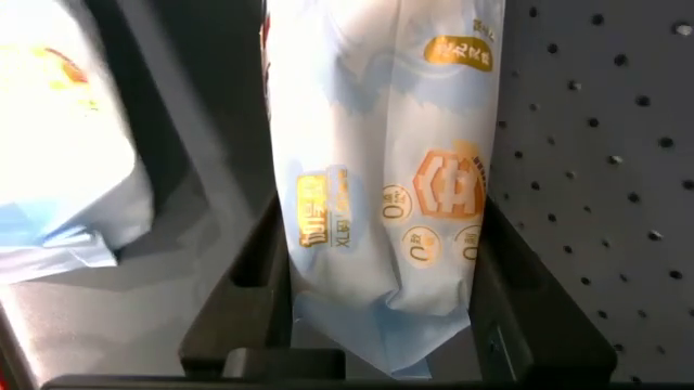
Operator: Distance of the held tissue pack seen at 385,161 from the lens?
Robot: It's about 9.4 centimetres away.
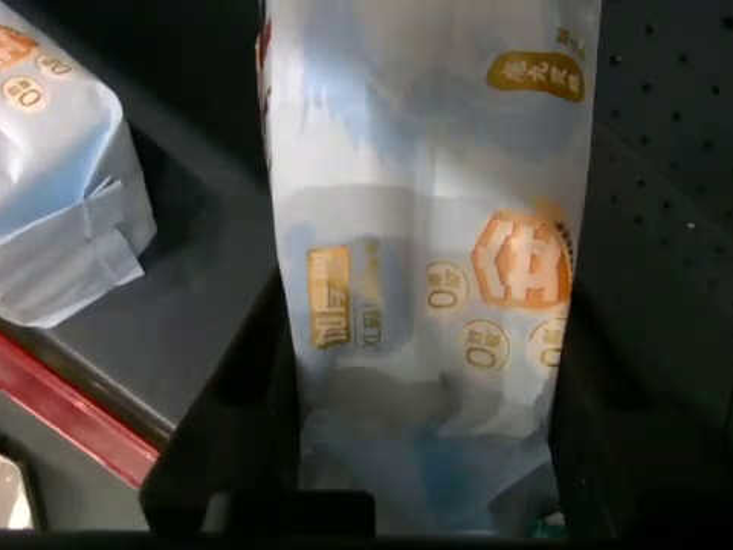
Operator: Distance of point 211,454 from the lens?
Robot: It's about 7.6 centimetres away.
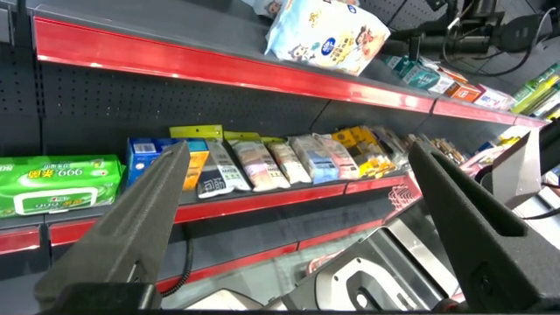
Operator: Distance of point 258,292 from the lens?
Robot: It's about 119.4 centimetres away.
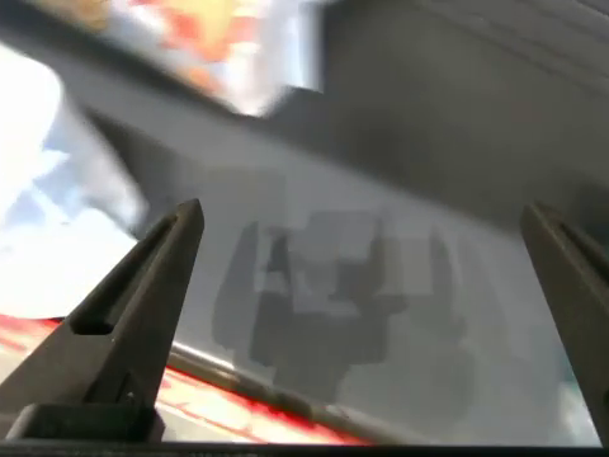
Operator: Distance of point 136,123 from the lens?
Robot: It's about 24.8 centimetres away.
